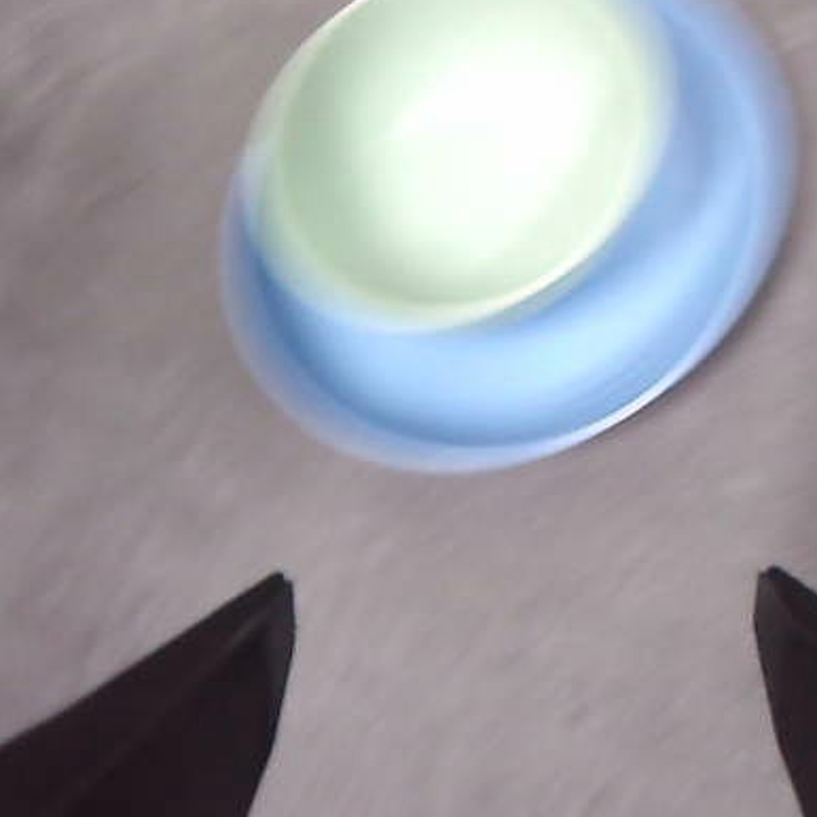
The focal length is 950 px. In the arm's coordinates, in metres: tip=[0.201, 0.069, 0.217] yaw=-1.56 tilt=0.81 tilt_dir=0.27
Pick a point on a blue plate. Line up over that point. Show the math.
Blue plate: pixel (511, 388)
Spot straight below the gripper: (680, 712)
Error right in the picture ≈ -0.053 m
Error up in the picture ≈ 0.111 m
Picture right, in the arm's axes = (cos(yaw), sin(yaw)) = (cos(-1.56), sin(-1.56)) = (0.011, -1.000)
Picture up, in the arm's axes = (-sin(yaw), cos(yaw)) = (1.000, 0.011)
Move = error right × picture right + error up × picture up = -0.053 × (0.011, -1.000) + 0.111 × (1.000, 0.011) = (0.110, 0.054) m
New position = tip + move = (0.201, 0.069) + (0.110, 0.054) = (0.311, 0.123) m
Length of the move = √(0.110² + 0.054²) = 0.123 m
Lined up before moving (within 0.02 m)? 0.123 ≥ 0.02, so no
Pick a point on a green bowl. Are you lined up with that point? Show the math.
Green bowl: pixel (458, 138)
Spot straight below the gripper: (680, 712)
Error right in the picture ≈ -0.075 m
Error up in the picture ≈ 0.220 m
Picture right, in the arm's axes = (cos(yaw), sin(yaw)) = (cos(-1.56), sin(-1.56)) = (0.011, -1.000)
Picture up, in the arm's axes = (-sin(yaw), cos(yaw)) = (1.000, 0.011)
Move = error right × picture right + error up × picture up = -0.075 × (0.011, -1.000) + 0.220 × (1.000, 0.011) = (0.219, 0.077) m
New position = tip + move = (0.201, 0.069) + (0.219, 0.077) = (0.420, 0.146) m
Length of the move = √(0.219² + 0.077²) = 0.232 m
Lined up (within 0.02 m)? 0.232 ≥ 0.02, so no
